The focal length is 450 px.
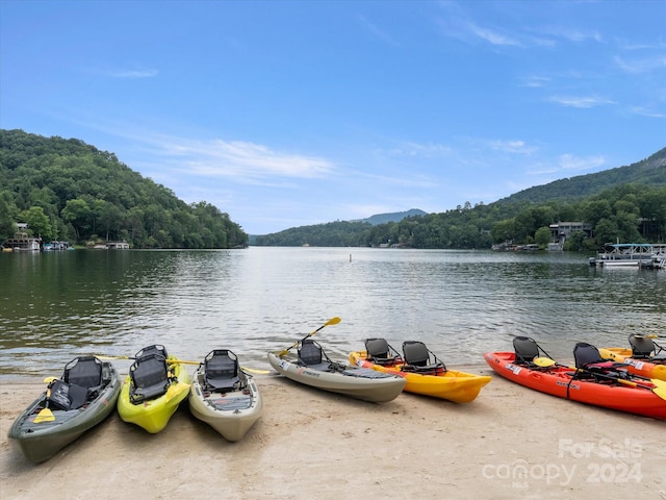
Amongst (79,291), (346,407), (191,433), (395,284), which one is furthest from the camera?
(395,284)

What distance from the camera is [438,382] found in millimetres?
12086

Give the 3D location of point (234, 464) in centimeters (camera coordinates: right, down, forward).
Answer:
(-191, 415, 875)

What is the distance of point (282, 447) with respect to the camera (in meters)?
9.49

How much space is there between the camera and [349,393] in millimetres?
12312

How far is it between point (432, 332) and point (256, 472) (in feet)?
54.8

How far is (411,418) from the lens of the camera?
11.3m

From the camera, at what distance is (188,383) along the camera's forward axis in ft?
38.9

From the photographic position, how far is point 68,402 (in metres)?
10.1

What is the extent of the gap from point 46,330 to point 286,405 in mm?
15998

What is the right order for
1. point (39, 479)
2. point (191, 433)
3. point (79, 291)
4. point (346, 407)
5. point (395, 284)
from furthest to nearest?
1. point (395, 284)
2. point (79, 291)
3. point (346, 407)
4. point (191, 433)
5. point (39, 479)

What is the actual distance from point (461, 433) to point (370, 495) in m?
3.55

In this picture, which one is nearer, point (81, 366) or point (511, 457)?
point (511, 457)

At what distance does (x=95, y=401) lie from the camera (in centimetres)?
1034

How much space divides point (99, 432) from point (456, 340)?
16.4m

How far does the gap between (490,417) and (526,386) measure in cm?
307

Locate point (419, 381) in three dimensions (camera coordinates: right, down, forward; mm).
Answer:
(2412, 3655, 12516)

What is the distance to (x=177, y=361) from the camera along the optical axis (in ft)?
42.6

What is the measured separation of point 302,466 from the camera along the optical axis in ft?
28.4

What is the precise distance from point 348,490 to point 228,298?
98.7ft

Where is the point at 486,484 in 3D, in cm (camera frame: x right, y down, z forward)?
(271, 414, 795)

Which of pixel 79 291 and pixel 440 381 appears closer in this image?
pixel 440 381
